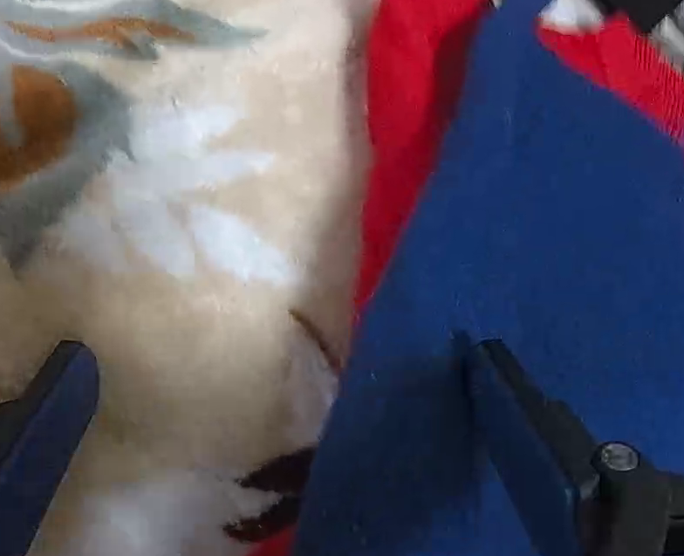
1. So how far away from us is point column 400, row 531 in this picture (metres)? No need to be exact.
0.10 m
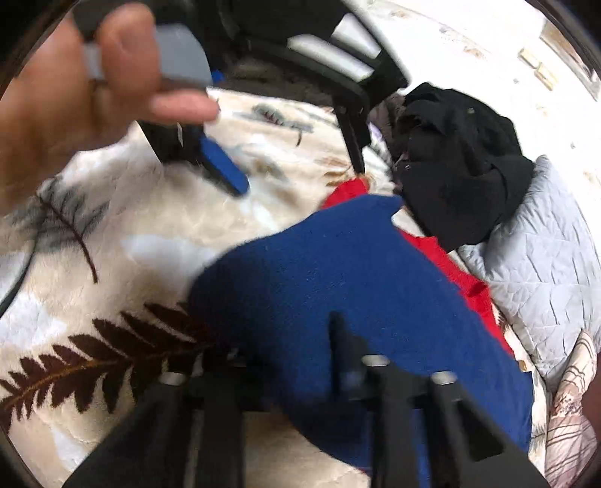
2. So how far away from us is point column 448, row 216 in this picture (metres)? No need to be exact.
0.32 m
